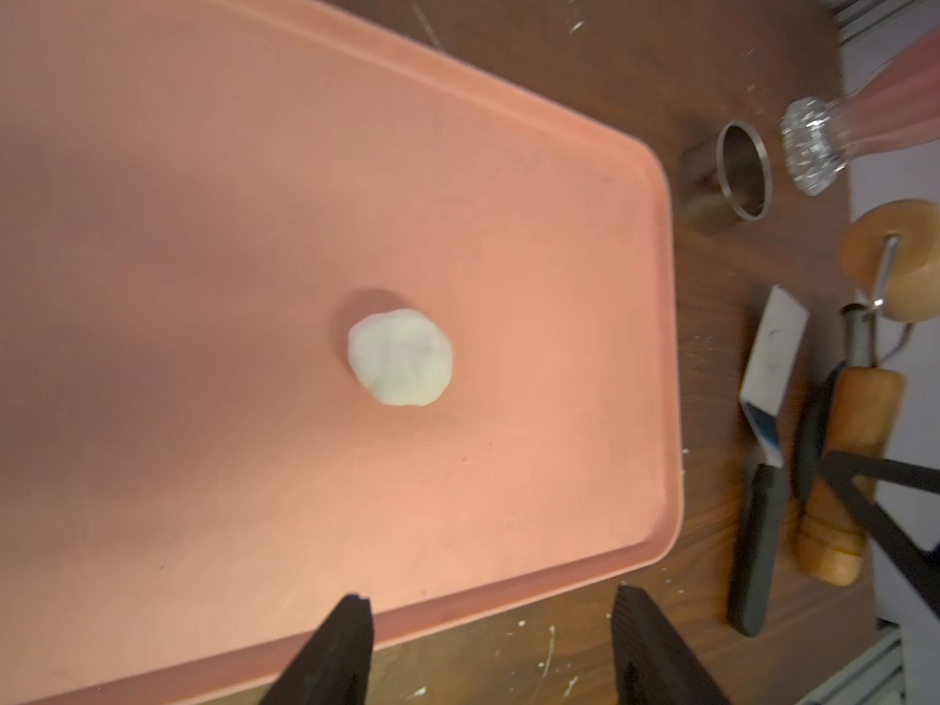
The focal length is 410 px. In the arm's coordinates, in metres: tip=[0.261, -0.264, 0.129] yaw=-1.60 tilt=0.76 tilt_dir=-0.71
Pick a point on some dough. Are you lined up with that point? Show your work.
Dough: pixel (400, 357)
Where the gripper would land, going straight down: (347, 493)
Gap right in the image ≈ 0.016 m
Gap up in the image ≈ 0.058 m
Image right, in the arm's axes = (cos(yaw), sin(yaw)) = (cos(-1.60), sin(-1.60)) = (-0.029, -1.000)
Image up, in the arm's axes = (-sin(yaw), cos(yaw)) = (1.000, -0.029)
Move = gap right · image right + gap up · image up = 0.016 · (-0.029, -1.000) + 0.058 · (1.000, -0.029) = (0.058, -0.018) m
Target = tip + move = (0.261, -0.264) + (0.058, -0.018) = (0.319, -0.282) m
Length of the move = √(0.058² + (-0.018)²) = 0.061 m
Lined up (within 0.02 m)? 0.061 ≥ 0.02, so no
